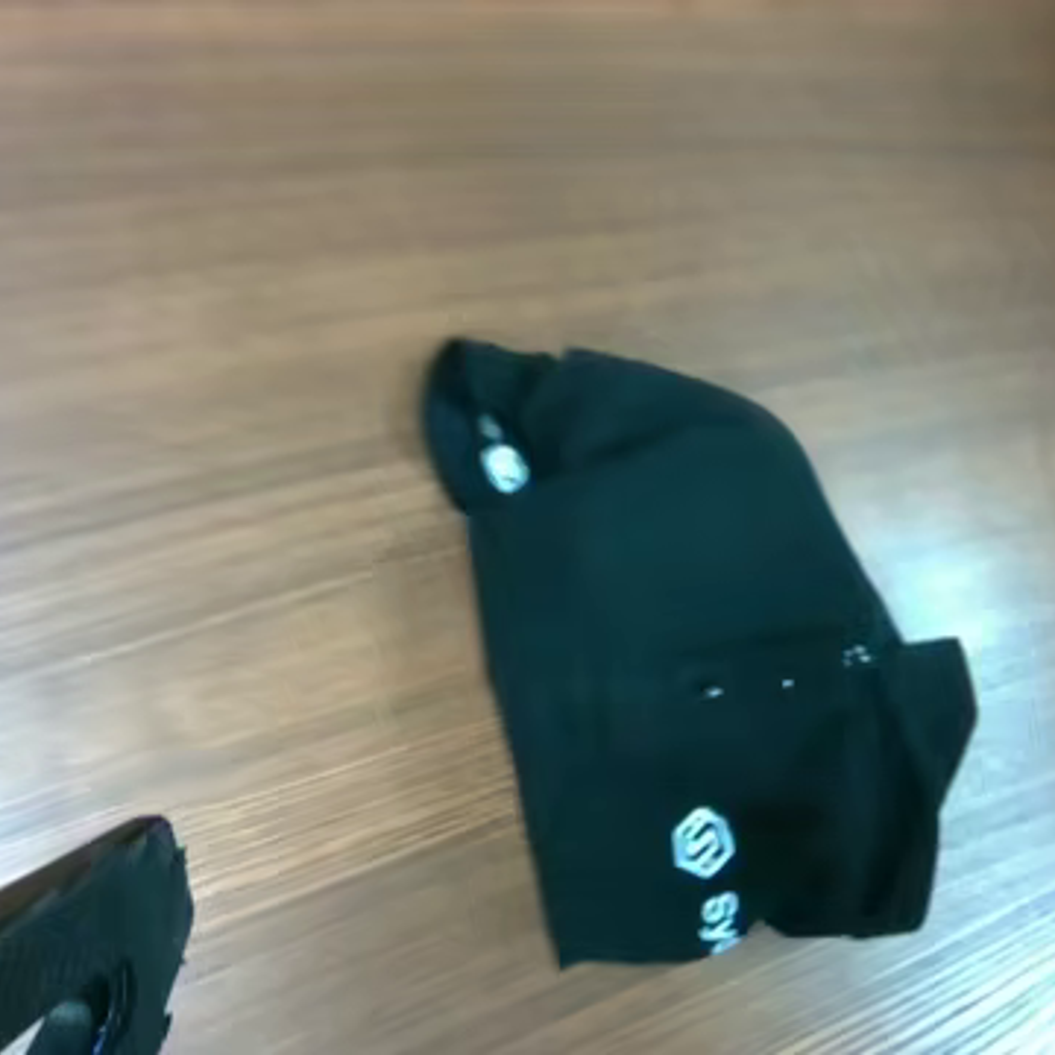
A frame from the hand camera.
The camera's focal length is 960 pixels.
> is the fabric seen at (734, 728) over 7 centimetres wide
Yes.
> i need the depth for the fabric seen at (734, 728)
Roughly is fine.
About 35 centimetres.
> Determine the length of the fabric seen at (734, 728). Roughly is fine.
About 23 centimetres.
